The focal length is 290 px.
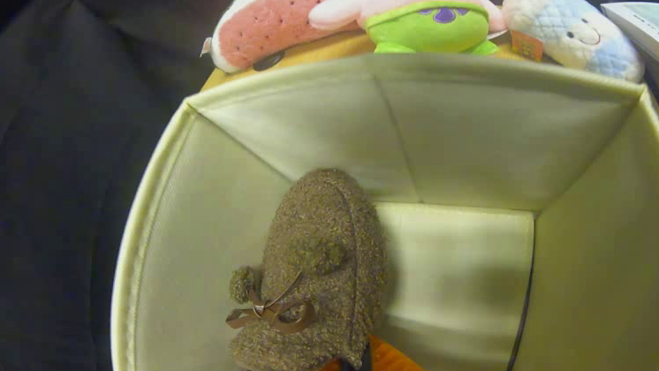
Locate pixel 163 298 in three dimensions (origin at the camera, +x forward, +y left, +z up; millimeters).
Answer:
(115, 83, -59)

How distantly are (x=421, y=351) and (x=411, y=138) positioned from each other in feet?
0.585

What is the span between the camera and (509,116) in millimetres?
92

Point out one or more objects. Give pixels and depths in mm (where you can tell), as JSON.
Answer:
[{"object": "white-blue plush", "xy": [571, 29]}, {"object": "box floor", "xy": [459, 276], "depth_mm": 192}, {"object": "watermelon plush", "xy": [279, 15], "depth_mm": 321}, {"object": "open cream fabric storage box", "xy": [602, 267]}, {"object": "brown fuzzy shoe", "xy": [319, 267]}]

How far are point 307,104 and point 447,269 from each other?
168 mm

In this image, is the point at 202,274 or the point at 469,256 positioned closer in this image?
the point at 202,274

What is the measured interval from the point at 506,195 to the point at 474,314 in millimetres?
104

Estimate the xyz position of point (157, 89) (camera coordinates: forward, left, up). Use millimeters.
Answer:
(737, 528, 358)

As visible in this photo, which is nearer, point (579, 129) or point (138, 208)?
point (579, 129)

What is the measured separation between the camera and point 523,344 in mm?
141

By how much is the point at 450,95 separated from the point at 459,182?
88 mm

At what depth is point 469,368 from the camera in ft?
0.510

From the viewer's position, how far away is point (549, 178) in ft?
0.411

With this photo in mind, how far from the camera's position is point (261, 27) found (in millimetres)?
341

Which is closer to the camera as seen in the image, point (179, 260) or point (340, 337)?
point (340, 337)

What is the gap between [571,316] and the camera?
0.296 ft

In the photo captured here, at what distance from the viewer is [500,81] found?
78mm

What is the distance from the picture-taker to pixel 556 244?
13.4cm
